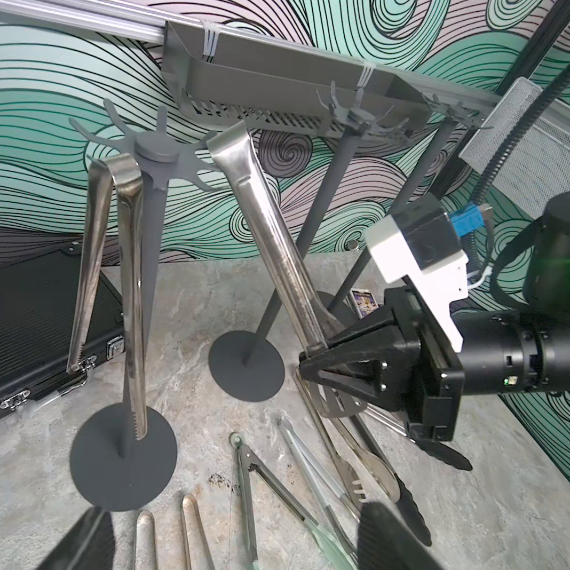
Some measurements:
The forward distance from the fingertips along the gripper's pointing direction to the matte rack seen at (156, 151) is 160 millimeters.
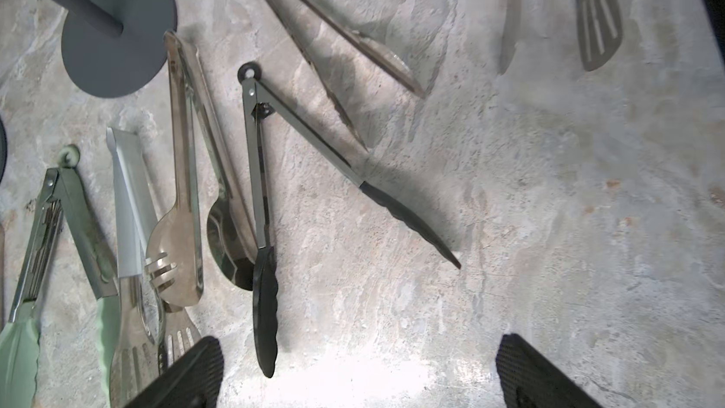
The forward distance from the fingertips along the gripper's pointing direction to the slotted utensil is 213 millimeters.
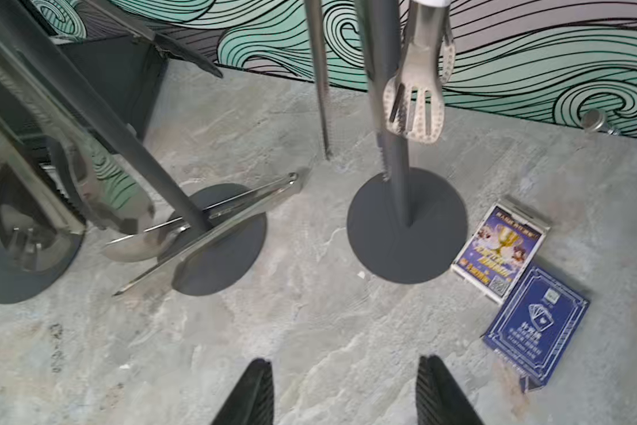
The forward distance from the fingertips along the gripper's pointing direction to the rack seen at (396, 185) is 277 millimeters.
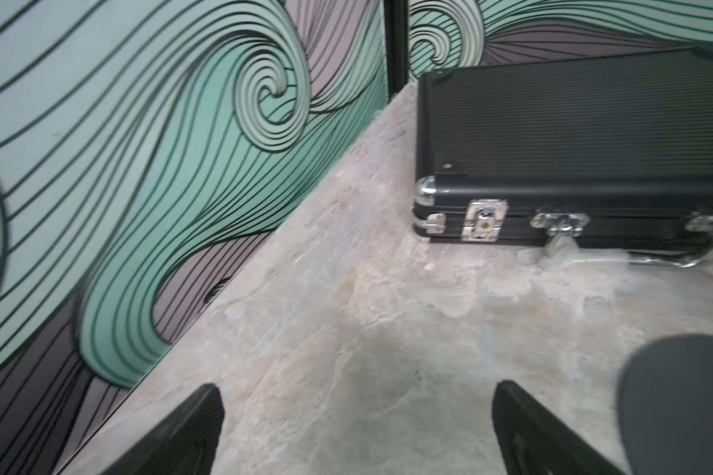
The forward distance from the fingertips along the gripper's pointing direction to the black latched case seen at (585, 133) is 169 millimeters.
